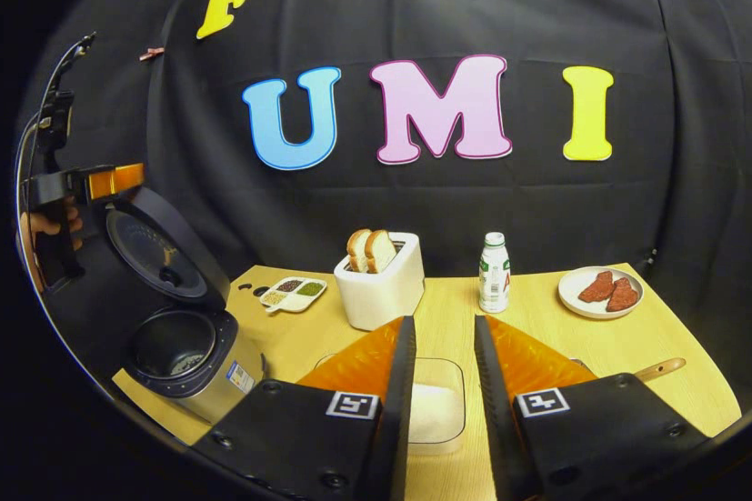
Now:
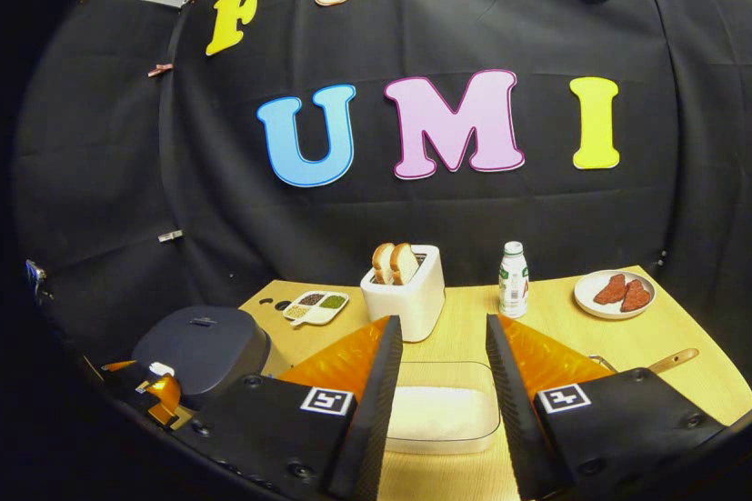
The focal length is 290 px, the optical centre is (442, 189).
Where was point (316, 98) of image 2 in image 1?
[302, 80]
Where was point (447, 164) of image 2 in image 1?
[432, 149]
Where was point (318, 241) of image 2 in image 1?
[299, 226]
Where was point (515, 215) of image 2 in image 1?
[499, 205]
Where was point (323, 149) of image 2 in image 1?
[306, 132]
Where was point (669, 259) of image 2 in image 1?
[660, 258]
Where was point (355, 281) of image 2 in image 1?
[331, 268]
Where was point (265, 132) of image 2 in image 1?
[249, 114]
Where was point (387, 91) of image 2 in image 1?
[373, 74]
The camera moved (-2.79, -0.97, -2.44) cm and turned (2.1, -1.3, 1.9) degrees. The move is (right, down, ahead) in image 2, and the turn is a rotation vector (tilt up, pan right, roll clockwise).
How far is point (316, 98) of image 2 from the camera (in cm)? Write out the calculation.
In image 1: (302, 80)
Lens distortion: too large to triangulate
Depth by eye ≈ 73.5 cm
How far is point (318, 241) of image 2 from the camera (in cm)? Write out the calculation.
In image 1: (299, 226)
Lens distortion: too large to triangulate
Depth by eye ≈ 81.2 cm
